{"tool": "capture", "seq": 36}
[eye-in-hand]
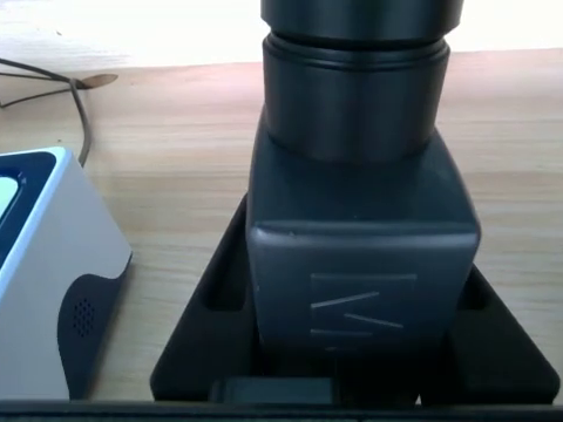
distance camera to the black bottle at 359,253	5.8 cm.
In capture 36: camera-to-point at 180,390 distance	6.6 cm.
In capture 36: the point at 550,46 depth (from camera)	34.4 cm.
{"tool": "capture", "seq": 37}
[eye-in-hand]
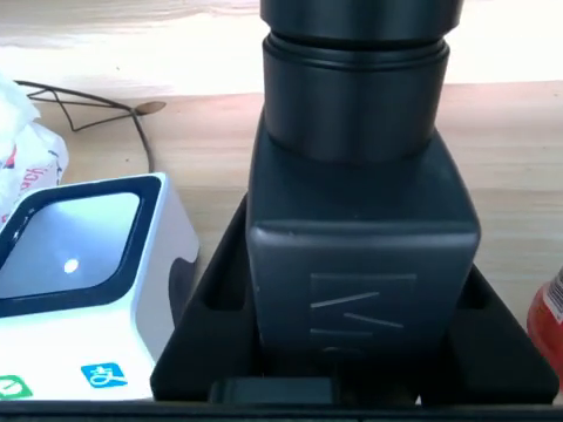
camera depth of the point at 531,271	22.4 cm.
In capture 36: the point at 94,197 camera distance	17.7 cm.
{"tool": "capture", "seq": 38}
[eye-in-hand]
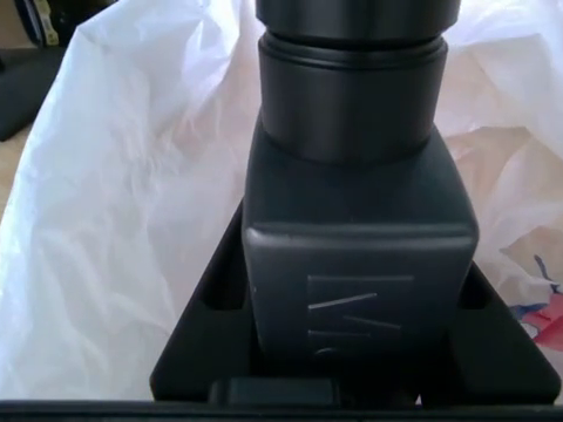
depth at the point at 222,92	15.1 cm.
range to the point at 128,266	10.9 cm.
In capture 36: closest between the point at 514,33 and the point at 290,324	The point at 290,324.
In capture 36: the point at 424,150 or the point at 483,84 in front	The point at 424,150.
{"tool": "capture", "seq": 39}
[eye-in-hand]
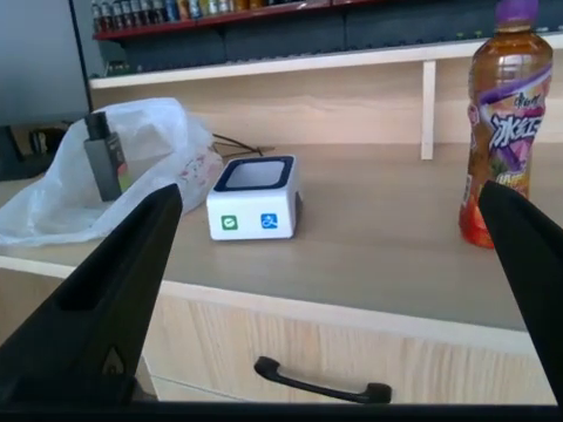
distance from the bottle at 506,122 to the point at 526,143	2.7 cm.
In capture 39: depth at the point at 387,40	194.5 cm.
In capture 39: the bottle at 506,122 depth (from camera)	30.2 cm.
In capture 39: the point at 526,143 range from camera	30.8 cm.
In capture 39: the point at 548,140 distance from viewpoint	61.3 cm.
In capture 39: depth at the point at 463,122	65.9 cm.
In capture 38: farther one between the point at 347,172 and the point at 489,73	The point at 489,73.
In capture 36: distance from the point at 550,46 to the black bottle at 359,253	40.5 cm.
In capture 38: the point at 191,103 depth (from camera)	14.3 cm.
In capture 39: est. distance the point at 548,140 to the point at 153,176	62.4 cm.
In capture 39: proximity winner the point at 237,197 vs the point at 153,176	The point at 237,197.
